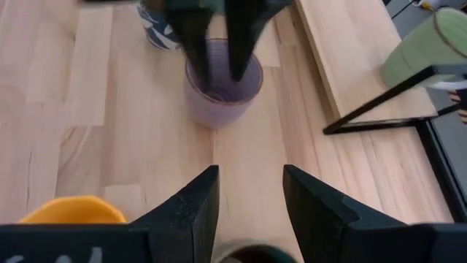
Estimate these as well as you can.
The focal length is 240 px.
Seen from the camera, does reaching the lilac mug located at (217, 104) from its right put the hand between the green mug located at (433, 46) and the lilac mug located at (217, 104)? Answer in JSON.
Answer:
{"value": "yes"}
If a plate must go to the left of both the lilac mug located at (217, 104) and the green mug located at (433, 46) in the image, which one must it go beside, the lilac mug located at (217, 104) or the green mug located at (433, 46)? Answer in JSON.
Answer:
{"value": "the lilac mug"}
